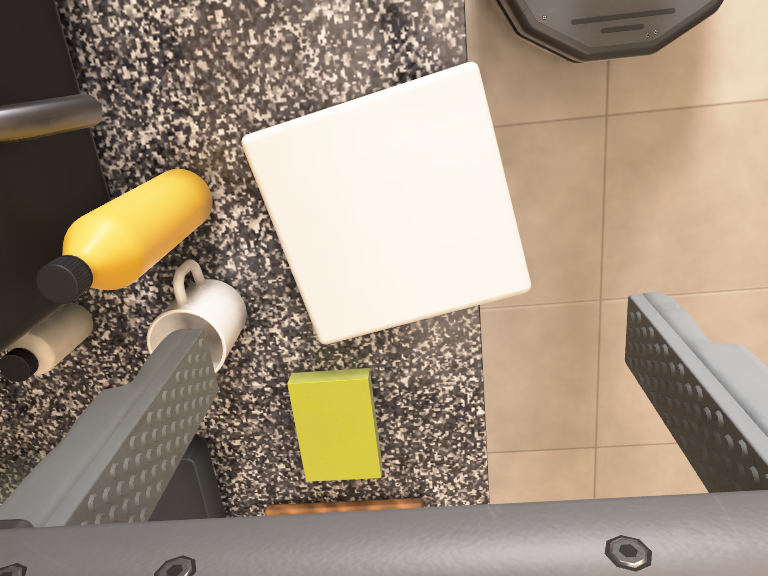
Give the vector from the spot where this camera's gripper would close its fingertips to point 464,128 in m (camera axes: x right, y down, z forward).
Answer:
(0.075, -0.179, 0.459)

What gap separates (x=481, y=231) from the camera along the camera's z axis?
662mm

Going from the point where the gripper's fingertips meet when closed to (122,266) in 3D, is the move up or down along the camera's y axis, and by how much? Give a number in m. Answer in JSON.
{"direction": "up", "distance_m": 0.033}

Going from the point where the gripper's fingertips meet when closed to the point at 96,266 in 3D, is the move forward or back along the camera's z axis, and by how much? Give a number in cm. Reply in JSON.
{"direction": "forward", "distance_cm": 31.0}

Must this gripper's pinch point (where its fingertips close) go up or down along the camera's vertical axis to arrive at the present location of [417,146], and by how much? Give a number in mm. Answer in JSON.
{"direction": "up", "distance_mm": 163}

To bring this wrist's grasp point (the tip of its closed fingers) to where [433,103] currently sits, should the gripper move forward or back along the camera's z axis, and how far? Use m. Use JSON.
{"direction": "forward", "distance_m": 0.451}

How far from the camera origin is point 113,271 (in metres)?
0.49

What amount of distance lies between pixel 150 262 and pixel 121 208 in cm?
5.1

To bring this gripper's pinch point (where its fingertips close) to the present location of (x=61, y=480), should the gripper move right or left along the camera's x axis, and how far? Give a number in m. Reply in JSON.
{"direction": "left", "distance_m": 0.065}

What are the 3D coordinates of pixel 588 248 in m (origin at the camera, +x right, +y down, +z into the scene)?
(0.552, -0.107, 1.635)

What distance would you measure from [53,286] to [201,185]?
0.803 ft

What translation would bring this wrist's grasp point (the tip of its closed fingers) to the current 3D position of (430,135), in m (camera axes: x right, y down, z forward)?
(0.040, -0.173, 0.463)

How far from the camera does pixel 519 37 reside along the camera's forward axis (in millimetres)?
1375

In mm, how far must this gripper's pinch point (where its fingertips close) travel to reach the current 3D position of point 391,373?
602

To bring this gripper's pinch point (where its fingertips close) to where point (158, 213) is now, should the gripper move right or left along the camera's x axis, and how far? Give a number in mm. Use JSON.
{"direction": "left", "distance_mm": 213}

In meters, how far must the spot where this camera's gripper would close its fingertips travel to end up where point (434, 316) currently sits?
0.55

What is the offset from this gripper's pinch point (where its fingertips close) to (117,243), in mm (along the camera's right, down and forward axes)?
(-223, -51, 326)

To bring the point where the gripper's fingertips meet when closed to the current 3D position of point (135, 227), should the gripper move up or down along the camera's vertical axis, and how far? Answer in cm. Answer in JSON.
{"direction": "up", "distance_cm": 6.6}

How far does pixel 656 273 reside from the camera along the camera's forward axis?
165.1 cm

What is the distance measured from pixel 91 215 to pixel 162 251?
0.07 metres
